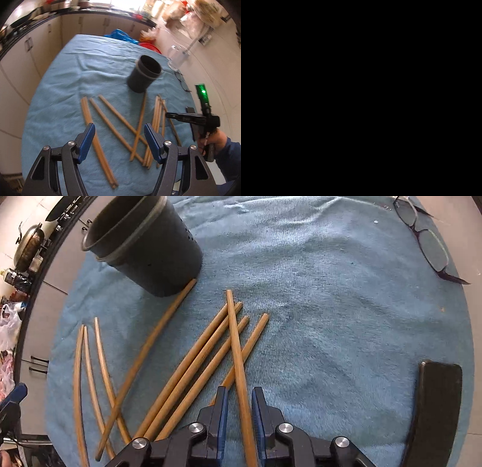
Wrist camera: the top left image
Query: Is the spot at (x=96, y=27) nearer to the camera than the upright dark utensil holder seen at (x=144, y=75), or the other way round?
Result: The upright dark utensil holder seen at (x=144, y=75).
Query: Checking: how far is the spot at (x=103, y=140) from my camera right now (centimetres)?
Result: Roughly 20.0 cm.
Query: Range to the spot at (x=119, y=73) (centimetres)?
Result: Roughly 32.5 cm.
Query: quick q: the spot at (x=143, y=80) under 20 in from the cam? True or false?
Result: True.
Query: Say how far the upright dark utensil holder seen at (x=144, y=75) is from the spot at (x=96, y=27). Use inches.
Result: Roughly 52.9 in.
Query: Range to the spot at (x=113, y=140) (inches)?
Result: Roughly 8.2 in.
